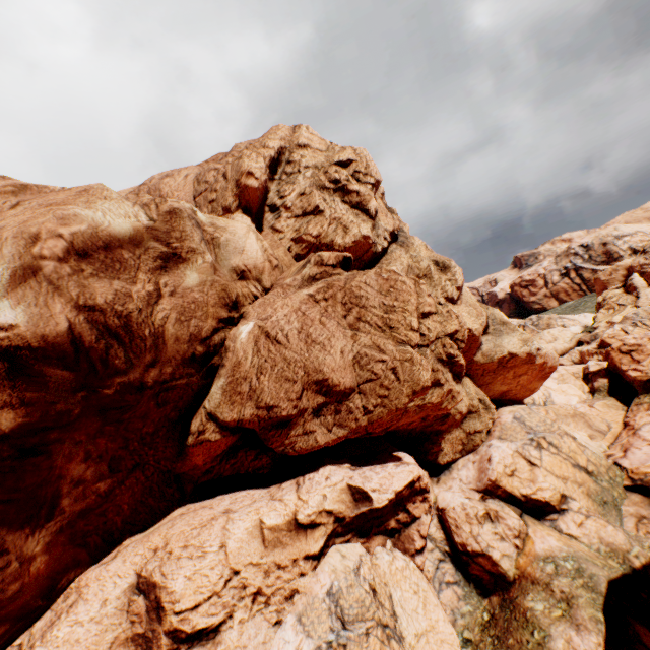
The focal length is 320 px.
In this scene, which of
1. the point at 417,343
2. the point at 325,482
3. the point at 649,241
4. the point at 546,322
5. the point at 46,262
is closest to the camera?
the point at 46,262

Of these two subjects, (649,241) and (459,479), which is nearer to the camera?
(459,479)

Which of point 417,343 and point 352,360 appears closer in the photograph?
point 352,360

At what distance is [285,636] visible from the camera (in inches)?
452

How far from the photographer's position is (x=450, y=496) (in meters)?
18.4

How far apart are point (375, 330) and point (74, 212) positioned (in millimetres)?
12193

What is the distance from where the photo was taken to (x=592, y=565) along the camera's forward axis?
1388cm

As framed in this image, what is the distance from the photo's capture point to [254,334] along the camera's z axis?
14523 millimetres

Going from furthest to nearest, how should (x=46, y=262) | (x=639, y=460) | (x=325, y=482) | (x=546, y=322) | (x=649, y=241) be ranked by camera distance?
(x=546, y=322), (x=649, y=241), (x=639, y=460), (x=325, y=482), (x=46, y=262)

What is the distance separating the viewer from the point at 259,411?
45.6 feet

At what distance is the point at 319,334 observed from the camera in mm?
14789

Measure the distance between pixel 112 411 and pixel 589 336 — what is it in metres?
42.7

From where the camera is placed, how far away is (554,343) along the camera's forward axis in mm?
37094

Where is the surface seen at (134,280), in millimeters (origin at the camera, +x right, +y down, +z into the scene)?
(-6775, -1572, 11562)

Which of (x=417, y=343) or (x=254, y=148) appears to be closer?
(x=417, y=343)

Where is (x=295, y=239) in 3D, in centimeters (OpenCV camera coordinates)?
(-193, -552, 2089)

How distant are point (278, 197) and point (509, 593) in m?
24.5

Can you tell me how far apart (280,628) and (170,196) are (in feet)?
76.7

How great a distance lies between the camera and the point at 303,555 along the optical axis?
13016 millimetres

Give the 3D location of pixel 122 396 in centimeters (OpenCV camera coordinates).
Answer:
(-671, 237, 1077)

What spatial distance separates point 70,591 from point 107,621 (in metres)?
2.00

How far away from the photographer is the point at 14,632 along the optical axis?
10.1 m

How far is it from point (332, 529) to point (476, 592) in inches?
358
